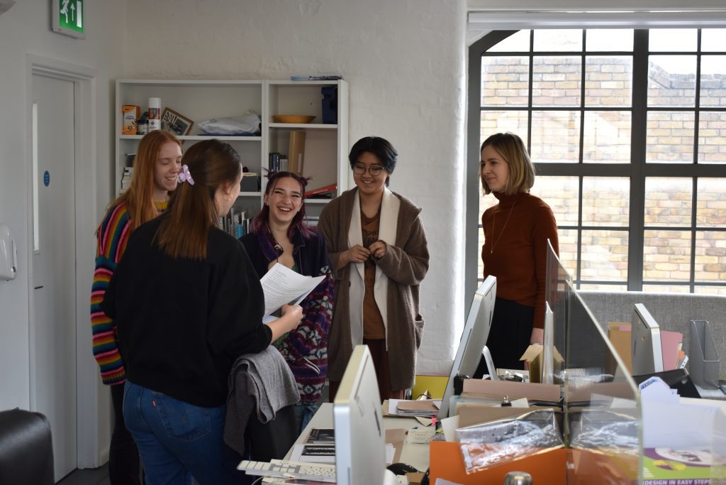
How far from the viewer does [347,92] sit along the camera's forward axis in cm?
442

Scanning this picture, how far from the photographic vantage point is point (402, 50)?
14.5ft

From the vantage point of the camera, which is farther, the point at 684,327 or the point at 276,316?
the point at 684,327

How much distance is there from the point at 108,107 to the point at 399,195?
189 cm

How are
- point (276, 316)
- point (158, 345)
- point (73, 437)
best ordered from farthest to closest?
point (73, 437)
point (276, 316)
point (158, 345)

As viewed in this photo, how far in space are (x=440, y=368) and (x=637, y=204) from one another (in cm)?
170

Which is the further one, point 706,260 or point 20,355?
point 706,260

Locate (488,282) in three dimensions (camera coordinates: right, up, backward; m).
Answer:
(0.40, -0.13, -2.33)

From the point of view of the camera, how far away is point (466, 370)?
206 cm

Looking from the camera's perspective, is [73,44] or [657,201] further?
[657,201]

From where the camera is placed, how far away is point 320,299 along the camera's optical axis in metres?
2.88

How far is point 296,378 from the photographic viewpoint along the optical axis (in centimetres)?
280

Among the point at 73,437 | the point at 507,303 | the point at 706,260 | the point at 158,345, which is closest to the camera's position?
the point at 158,345

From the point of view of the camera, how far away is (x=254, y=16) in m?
4.48

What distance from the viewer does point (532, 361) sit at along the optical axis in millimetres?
2590

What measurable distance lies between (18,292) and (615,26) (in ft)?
12.1

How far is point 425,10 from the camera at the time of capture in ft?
14.4

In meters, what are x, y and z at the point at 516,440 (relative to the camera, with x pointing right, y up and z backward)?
(0.33, -0.42, -1.56)

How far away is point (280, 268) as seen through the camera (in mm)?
2361

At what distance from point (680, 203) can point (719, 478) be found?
380 cm

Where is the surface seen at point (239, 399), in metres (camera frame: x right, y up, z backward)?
(-0.34, -0.44, -2.05)

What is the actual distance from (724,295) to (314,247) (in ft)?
9.87

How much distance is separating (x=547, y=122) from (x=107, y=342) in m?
3.23
